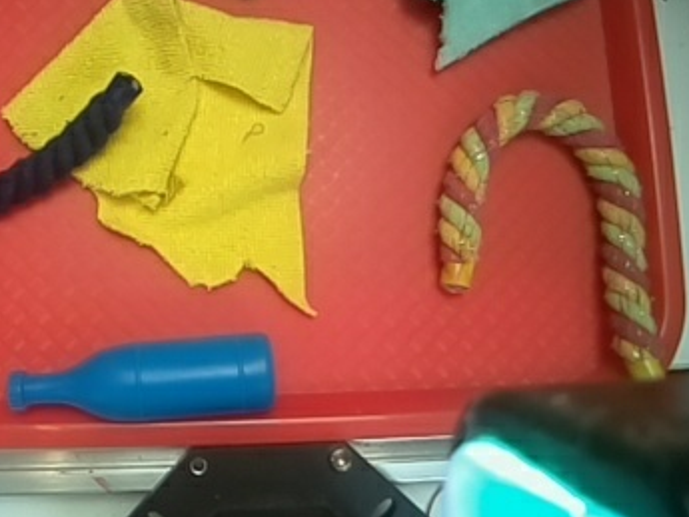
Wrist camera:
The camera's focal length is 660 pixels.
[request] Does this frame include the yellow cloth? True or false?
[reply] True
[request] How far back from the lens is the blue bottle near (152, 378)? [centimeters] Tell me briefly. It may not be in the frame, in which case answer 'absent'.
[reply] Around 28.5cm.
